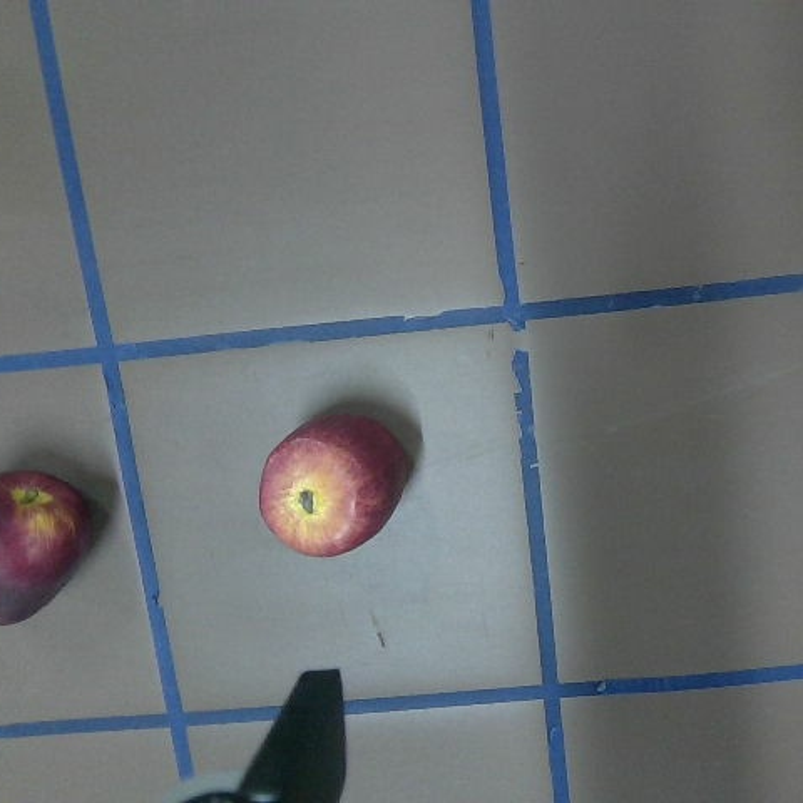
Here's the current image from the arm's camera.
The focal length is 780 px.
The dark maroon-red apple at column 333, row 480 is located 26.1cm from the end effector's fingertips.
